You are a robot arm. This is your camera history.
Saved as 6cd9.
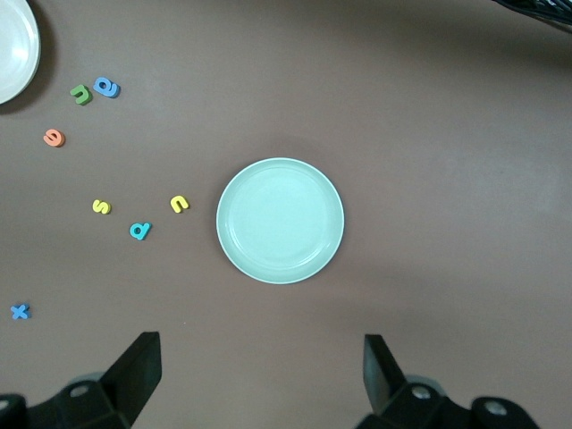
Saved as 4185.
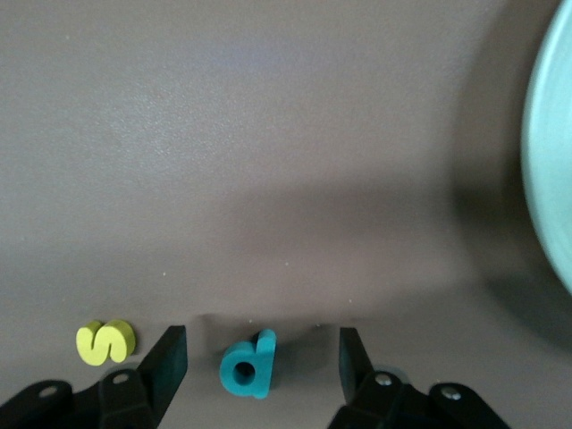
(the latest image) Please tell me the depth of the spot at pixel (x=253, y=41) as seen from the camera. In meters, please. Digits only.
0.146
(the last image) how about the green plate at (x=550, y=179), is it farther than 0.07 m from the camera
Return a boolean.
true
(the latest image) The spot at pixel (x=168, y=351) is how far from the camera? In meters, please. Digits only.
0.132
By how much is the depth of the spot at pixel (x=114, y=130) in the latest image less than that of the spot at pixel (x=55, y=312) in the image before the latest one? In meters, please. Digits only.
0.425
